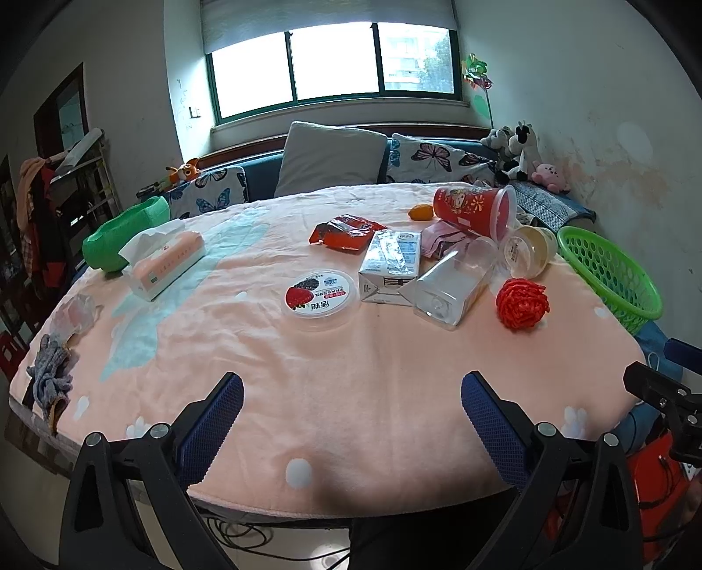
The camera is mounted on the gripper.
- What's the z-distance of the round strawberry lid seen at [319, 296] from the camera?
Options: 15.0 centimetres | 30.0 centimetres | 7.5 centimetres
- 30.0 centimetres
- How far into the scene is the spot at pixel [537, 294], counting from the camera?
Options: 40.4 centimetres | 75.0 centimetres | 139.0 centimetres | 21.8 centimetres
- 21.8 centimetres
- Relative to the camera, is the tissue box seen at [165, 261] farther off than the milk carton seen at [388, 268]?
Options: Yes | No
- Yes
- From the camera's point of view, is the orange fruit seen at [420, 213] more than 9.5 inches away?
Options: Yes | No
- Yes
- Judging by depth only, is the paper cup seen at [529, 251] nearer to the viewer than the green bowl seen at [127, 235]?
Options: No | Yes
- Yes
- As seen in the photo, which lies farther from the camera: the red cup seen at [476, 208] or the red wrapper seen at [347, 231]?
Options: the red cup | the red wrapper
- the red wrapper
